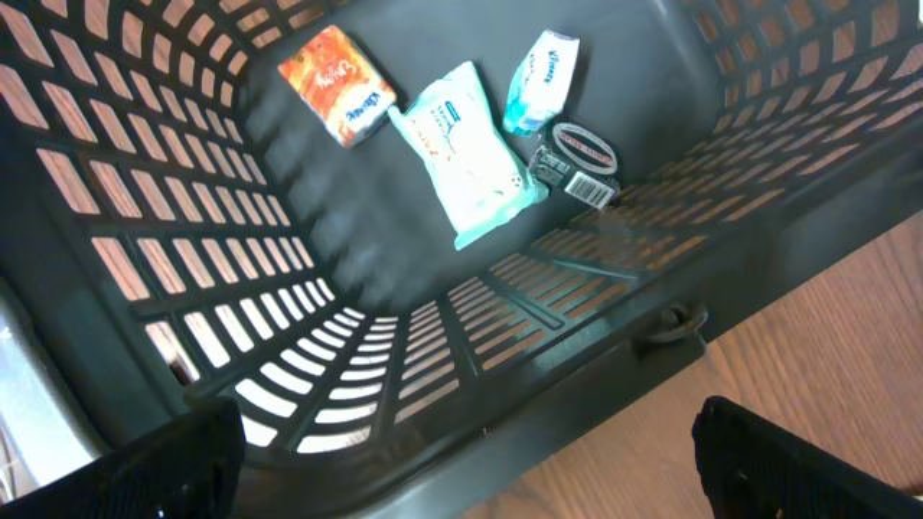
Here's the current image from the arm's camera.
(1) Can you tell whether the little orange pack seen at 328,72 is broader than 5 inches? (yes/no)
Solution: No
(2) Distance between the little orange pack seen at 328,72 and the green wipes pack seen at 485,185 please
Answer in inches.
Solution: 5.5
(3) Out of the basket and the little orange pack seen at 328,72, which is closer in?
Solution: basket
